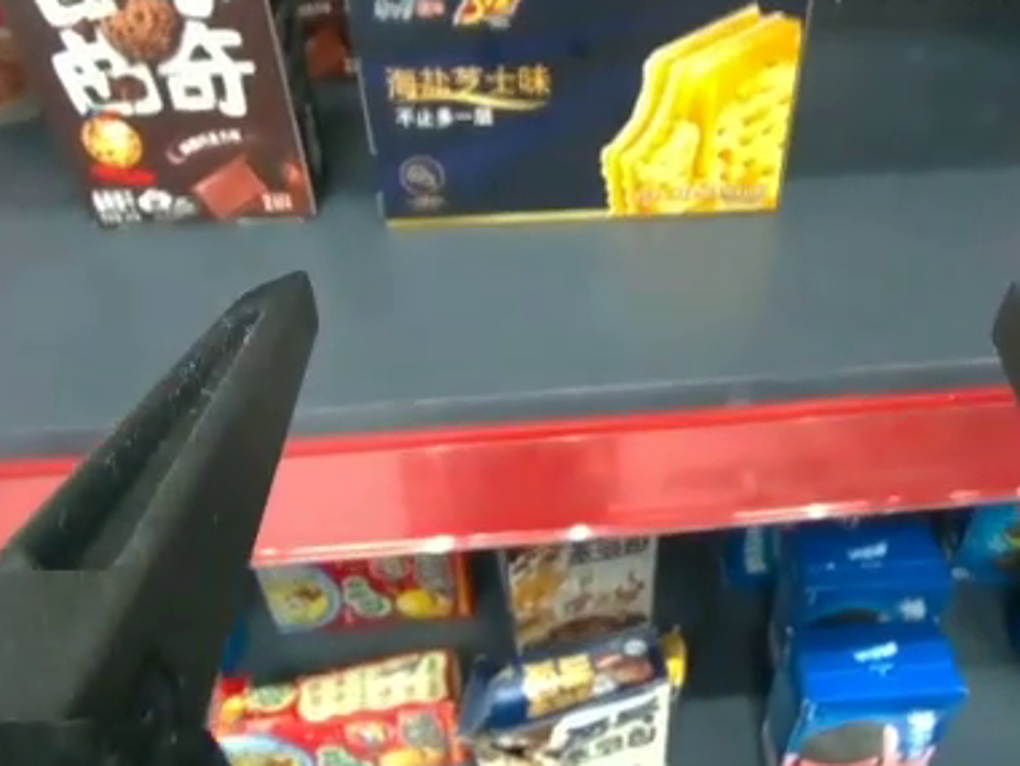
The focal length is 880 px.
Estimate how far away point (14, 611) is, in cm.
7.3
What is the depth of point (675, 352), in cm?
27.7
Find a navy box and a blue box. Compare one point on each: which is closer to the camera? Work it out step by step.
Navy box: pixel (576, 46), depth ≈ 28.5 cm
Blue box: pixel (868, 689), depth ≈ 46.5 cm
Depths: 28.5 < 46.5
Closer to the camera: navy box
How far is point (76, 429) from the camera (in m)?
0.25
